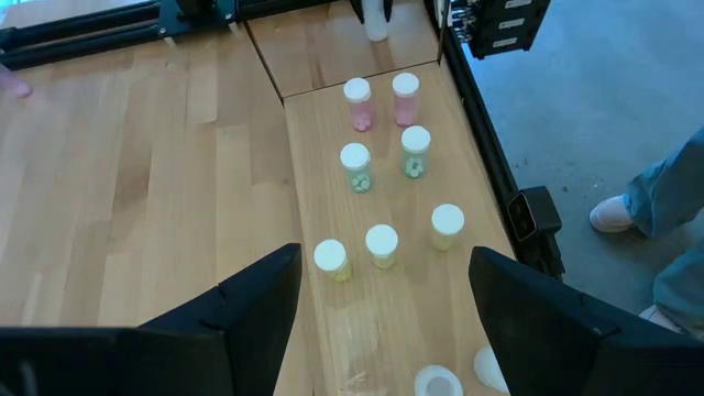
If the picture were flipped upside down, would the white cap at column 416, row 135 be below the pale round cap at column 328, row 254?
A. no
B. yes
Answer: B
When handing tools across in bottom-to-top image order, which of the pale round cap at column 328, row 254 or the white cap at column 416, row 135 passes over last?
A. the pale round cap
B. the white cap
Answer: B
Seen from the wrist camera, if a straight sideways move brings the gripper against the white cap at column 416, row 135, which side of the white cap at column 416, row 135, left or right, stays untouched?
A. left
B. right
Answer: B
